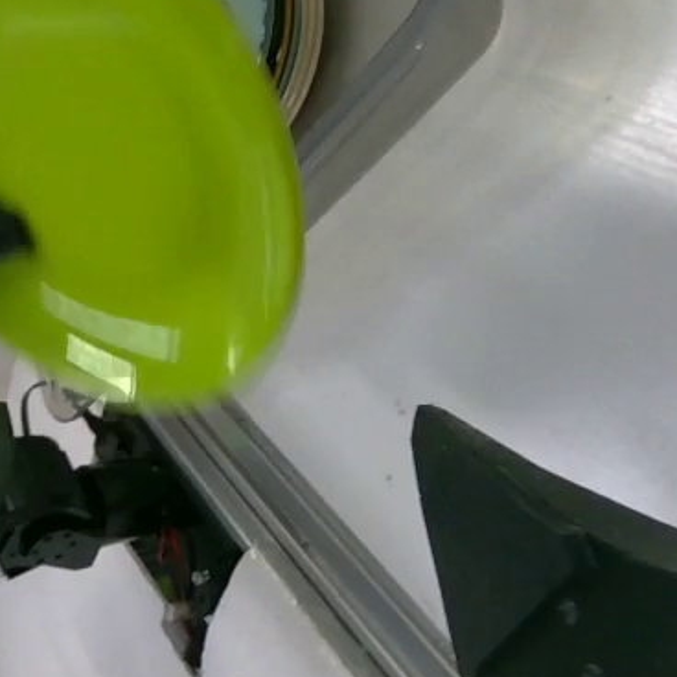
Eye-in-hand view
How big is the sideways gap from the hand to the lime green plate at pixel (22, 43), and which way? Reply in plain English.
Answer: The lateral move that lines the hand up with the lime green plate is 0.050 metres to the left.
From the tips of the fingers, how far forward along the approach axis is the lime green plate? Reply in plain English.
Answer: The gripper's remaining advance to be level with the lime green plate is 0.093 metres.
